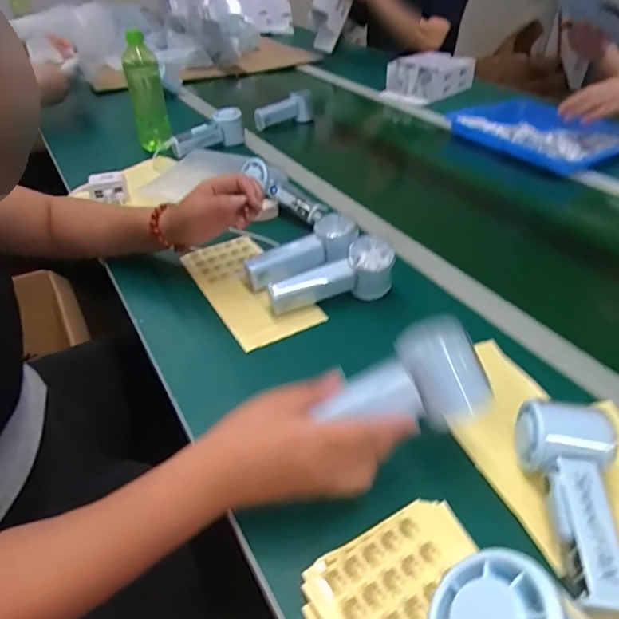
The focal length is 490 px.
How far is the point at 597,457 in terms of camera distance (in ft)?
1.191

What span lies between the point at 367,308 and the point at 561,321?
3.932ft

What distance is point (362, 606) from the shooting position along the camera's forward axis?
1.045 ft

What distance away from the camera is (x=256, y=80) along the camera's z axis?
1507 millimetres

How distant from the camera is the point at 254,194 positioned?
0.556m

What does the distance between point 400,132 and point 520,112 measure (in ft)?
1.180

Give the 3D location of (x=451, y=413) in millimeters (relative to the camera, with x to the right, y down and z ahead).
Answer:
(106, 78, 364)

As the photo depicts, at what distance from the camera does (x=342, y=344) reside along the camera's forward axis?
0.622m

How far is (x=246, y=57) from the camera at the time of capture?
5.035 feet

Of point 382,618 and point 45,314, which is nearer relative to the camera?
point 382,618

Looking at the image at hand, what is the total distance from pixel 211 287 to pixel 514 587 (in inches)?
19.01

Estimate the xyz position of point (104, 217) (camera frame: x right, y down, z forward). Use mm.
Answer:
(-275, -124, 654)

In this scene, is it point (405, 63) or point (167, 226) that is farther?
point (405, 63)

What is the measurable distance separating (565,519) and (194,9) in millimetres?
1978

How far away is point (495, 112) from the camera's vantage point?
44.04 inches

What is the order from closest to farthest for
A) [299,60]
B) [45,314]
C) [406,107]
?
[45,314]
[406,107]
[299,60]

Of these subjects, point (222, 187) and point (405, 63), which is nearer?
point (222, 187)

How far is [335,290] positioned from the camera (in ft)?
1.861

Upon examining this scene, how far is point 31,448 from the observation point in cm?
51.5

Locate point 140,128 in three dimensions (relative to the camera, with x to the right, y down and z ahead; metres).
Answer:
(-0.339, -0.363, 0.977)

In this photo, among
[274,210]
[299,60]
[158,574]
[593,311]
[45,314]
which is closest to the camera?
[158,574]

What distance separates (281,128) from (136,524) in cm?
96.5

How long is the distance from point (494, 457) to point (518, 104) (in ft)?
3.262
